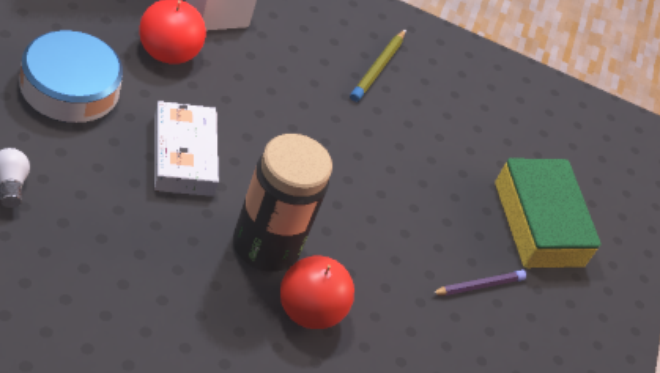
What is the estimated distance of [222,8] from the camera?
1180 millimetres

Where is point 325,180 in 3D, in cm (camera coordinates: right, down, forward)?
(-0.4, -0.5, 95.5)

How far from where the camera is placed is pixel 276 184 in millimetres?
950

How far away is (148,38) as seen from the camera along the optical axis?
1122mm

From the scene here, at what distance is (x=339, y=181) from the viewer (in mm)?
1119

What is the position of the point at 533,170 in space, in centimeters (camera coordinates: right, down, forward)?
(19.4, -1.5, 114.2)

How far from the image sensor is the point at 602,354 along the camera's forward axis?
107.2 centimetres

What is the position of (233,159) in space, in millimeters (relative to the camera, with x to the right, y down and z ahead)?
(-86, -24, 1103)

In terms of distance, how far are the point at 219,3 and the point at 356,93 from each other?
0.156m

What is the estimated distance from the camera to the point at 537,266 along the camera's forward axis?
1.113m

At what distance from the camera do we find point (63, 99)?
1054mm

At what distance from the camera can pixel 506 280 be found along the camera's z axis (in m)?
1.088

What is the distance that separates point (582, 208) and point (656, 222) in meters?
0.115

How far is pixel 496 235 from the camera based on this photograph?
1.129m
